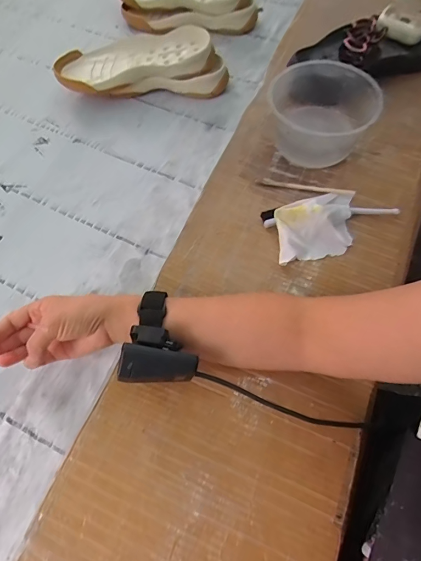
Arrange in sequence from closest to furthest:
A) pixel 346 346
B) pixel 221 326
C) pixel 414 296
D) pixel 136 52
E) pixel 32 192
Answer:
pixel 414 296 < pixel 346 346 < pixel 221 326 < pixel 32 192 < pixel 136 52

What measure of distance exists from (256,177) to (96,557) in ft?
1.486

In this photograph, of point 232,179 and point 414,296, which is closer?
point 414,296

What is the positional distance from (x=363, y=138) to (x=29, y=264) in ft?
1.593

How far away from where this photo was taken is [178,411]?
372 millimetres

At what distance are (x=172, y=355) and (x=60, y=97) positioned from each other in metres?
0.519

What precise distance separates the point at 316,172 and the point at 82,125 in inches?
14.70

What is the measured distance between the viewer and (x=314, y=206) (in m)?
0.442

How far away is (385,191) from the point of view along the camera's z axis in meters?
0.494

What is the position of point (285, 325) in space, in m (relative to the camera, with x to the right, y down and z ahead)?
(0.069, 0.041, 0.339)

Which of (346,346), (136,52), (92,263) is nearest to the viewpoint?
(346,346)

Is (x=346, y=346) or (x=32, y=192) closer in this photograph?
(x=346, y=346)

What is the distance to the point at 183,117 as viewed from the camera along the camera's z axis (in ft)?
1.998

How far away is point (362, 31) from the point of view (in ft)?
1.887

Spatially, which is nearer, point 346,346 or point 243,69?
point 346,346

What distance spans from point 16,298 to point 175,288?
0.205 m

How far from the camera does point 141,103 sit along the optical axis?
2.024 feet

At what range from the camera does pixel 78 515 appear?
0.333m

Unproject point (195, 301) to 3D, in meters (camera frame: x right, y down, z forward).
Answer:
(-0.015, 0.021, 0.367)

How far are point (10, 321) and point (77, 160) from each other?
30.2 centimetres

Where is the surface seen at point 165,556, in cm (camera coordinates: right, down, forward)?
(-3.9, 24.0, 31.8)

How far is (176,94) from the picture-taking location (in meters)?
0.628

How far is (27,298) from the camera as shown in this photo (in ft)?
1.514
